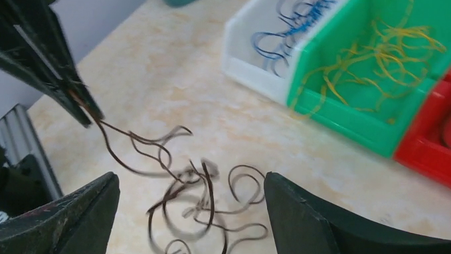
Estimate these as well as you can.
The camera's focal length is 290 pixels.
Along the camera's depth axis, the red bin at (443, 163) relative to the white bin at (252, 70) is closer.
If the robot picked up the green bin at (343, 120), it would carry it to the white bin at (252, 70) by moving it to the left in the frame.
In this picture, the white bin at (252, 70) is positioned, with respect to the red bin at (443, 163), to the left.
